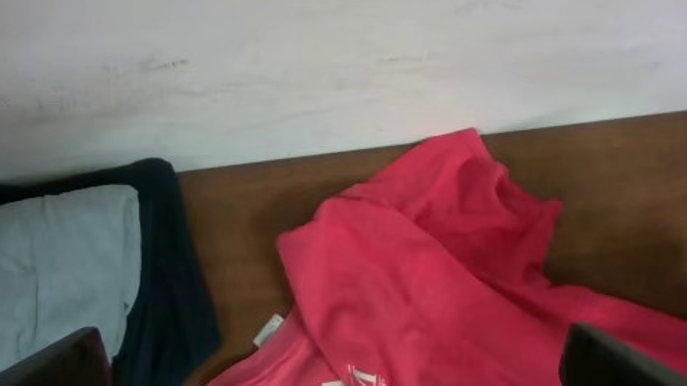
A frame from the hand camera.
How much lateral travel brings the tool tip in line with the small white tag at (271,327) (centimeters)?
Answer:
6.3 cm to the left
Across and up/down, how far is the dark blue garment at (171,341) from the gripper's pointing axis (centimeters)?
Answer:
15.0 cm to the left; 24.1 cm down
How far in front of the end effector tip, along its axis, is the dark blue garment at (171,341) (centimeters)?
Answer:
Around 24.5 cm
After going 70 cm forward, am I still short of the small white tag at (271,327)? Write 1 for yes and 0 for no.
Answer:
0
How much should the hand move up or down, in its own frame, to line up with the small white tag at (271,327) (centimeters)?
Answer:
24.8 cm down
